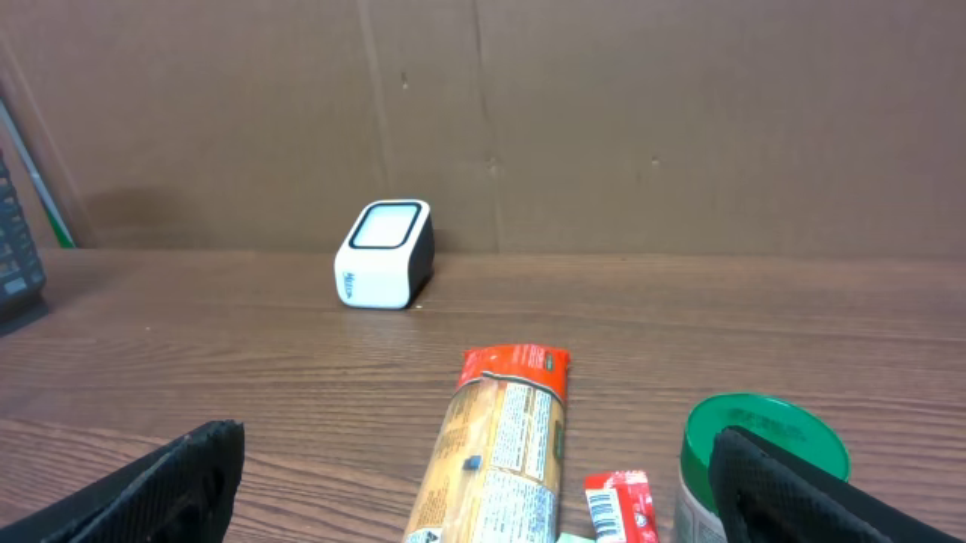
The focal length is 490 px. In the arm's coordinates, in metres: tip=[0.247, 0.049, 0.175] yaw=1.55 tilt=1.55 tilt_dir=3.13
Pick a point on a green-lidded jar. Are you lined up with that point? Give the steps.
Green-lidded jar: pixel (796, 430)
Spot straight below the gripper: below the picture
Offset right in the picture ≈ 0.135 m
Offset up in the picture ≈ 0.099 m
Picture right, in the arm's axes = (cos(yaw), sin(yaw)) = (cos(1.55), sin(1.55)) = (0.021, 1.000)
Picture up, in the arm's axes = (-sin(yaw), cos(yaw)) = (-1.000, 0.021)
Move = offset right * picture right + offset up * picture up = 0.135 * (0.021, 1.000) + 0.099 * (-1.000, 0.021) = (-0.096, 0.137) m
Target = tip + move = (0.247, 0.049) + (-0.096, 0.137) = (0.151, 0.186) m
Length of the move = sqrt((-0.096)^2 + 0.137^2) = 0.167 m
Lined up (within 0.02 m)? 0.167 >= 0.02, so no
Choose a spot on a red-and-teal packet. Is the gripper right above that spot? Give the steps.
Red-and-teal packet: pixel (619, 506)
Spot straight below the gripper: below the picture
Offset right in the picture ≈ 0.057 m
Offset up in the picture ≈ 0.100 m
Picture right, in the arm's axes = (cos(yaw), sin(yaw)) = (cos(1.55), sin(1.55)) = (0.021, 1.000)
Picture up, in the arm's axes = (-sin(yaw), cos(yaw)) = (-1.000, 0.021)
Move = offset right * picture right + offset up * picture up = 0.057 * (0.021, 1.000) + 0.100 * (-1.000, 0.021) = (-0.099, 0.059) m
Target = tip + move = (0.247, 0.049) + (-0.099, 0.059) = (0.148, 0.108) m
Length of the move = sqrt((-0.099)^2 + 0.059^2) = 0.115 m
Lined up (within 0.02 m)? 0.115 >= 0.02, so no
